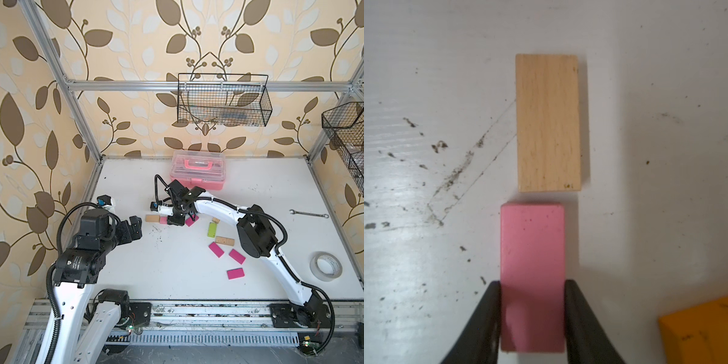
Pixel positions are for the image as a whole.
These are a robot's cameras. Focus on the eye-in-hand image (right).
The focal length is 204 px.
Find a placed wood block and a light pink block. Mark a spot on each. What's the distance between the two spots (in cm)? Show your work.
Placed wood block: at (548, 122), depth ≈ 9.3 cm
Light pink block: at (532, 251), depth ≈ 8.8 cm
Offset across the image ≈ 5.3 cm
Depth offset = 9.3 − 8.8 = 0.5 cm
Distance = √(offset across the image² + depth offset²) = √(5.3² + 0.5²) = 5.3 cm
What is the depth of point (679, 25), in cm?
11.7
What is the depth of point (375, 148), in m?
0.102
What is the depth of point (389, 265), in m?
0.101
